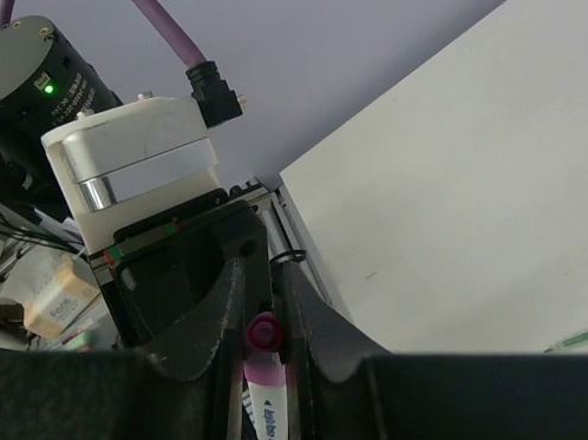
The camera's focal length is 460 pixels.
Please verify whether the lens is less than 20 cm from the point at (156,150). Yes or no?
Yes.
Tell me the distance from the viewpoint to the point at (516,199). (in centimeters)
Approx. 48.6 cm.
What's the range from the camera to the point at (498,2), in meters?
Approx. 0.714 m.
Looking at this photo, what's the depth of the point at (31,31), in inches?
Approx. 7.5 in.
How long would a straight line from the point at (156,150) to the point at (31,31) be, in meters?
Approx. 0.111 m.
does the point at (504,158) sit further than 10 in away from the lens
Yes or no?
Yes.
